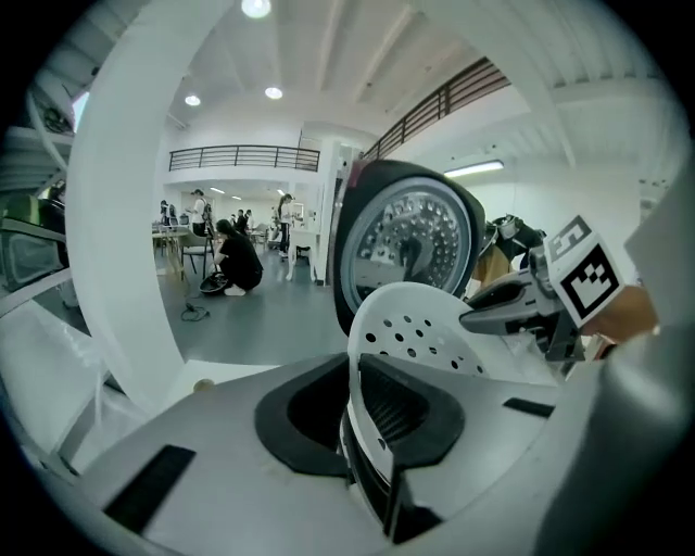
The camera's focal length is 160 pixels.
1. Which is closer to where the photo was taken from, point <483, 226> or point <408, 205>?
point <408, 205>
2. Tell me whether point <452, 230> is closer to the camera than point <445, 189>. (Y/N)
N
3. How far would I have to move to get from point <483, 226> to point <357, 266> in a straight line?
0.224 metres
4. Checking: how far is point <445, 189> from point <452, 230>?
0.067 metres
